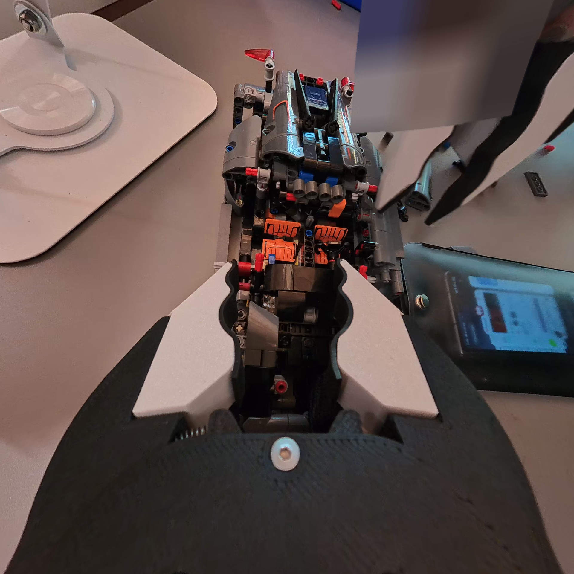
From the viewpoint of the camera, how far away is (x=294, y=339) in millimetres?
141

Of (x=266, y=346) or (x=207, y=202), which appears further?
(x=207, y=202)

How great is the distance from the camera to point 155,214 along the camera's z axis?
7.16 inches

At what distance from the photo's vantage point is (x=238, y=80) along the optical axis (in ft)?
0.801

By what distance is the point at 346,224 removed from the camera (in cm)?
17.3

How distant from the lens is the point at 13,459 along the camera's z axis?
124 mm

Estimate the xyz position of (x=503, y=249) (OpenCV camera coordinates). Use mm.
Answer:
(213, -37, 236)

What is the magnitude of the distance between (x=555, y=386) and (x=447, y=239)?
0.140 metres

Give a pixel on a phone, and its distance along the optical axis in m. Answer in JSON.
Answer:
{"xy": [512, 310], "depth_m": 0.193}

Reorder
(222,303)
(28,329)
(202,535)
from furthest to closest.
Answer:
(28,329)
(222,303)
(202,535)

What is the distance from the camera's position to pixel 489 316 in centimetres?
18.7

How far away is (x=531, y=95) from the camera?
118 mm

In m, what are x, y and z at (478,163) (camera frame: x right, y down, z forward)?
(0.113, -0.073, 0.142)

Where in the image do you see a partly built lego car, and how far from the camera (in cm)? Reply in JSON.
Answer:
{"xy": [305, 161], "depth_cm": 13.8}

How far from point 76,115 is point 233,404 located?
240mm

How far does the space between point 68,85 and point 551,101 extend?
31.8cm

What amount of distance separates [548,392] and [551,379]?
10 millimetres

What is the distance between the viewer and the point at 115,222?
0.570 ft

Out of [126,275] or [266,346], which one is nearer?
[266,346]
